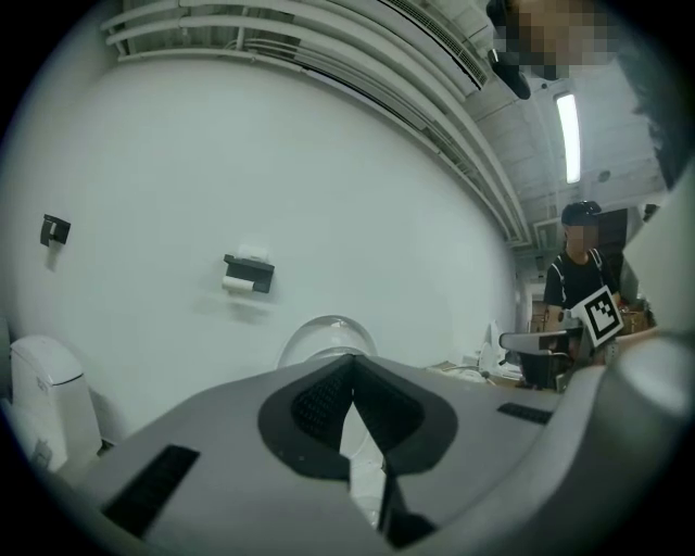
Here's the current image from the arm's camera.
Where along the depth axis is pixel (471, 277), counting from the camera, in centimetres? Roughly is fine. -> Looks like 142 cm.
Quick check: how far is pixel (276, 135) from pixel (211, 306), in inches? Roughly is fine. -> That's roughly 33 in.
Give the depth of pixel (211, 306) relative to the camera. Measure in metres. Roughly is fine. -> 0.48 m, roughly.
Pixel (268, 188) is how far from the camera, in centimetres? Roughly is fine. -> Roughly 61 cm.
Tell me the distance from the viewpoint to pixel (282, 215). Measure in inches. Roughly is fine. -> Approximately 25 in.
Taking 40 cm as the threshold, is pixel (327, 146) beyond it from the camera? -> yes
